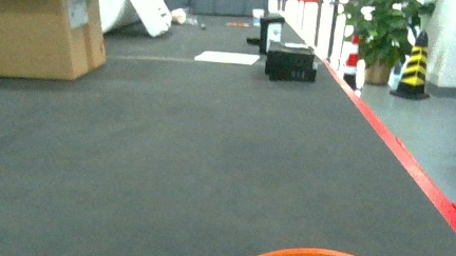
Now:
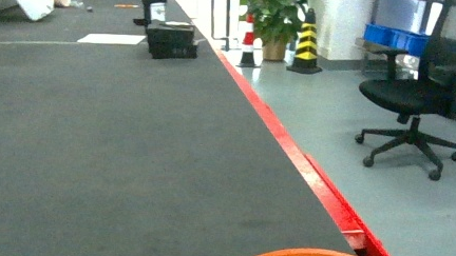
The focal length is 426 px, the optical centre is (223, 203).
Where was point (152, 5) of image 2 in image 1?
[269, 26]
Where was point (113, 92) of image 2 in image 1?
[233, 114]
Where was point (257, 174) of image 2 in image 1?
[398, 221]
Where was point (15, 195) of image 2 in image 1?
[146, 219]
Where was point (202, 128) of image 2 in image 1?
[329, 160]
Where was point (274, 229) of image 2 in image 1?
out of view
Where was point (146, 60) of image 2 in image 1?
[262, 82]
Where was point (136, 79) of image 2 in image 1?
[255, 102]
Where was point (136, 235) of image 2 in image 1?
out of view
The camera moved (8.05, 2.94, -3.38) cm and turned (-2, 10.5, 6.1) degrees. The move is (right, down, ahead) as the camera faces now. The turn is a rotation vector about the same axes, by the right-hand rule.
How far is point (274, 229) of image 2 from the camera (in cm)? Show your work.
Same point in image 1: out of view, so can't triangulate
Depth by eye ~ 52.6 cm
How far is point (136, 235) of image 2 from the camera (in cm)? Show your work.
Same point in image 1: out of view, so can't triangulate
Depth by eye ~ 50.3 cm
